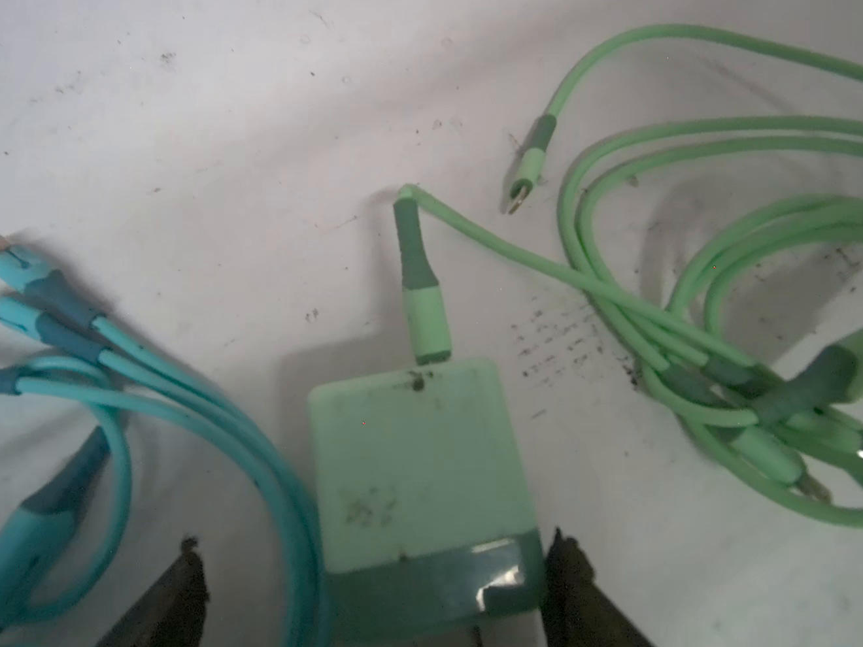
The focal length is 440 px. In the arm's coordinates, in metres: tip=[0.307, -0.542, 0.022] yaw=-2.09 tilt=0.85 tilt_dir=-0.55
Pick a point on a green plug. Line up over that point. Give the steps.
Green plug: pixel (418, 473)
Going straight down, the gripper lands at: (364, 574)
Gap right in the picture ≈ 0.010 m
Gap up in the picture ≈ 0.017 m
Picture right, in the arm's axes = (cos(yaw), sin(yaw)) = (cos(-2.09), sin(-2.09)) = (-0.496, -0.868)
Picture up, in the arm's axes = (-sin(yaw), cos(yaw)) = (0.868, -0.496)
Move = gap right · picture right + gap up · picture up = 0.010 · (-0.496, -0.868) + 0.017 · (0.868, -0.496) = (0.010, -0.017) m
Target = tip + move = (0.307, -0.542) + (0.010, -0.017) = (0.317, -0.559) m
Length of the move = √(0.010² + (-0.017)²) = 0.01972 m
Already lined up (within 0.02 m)? 0.01972 < 0.02, so yes
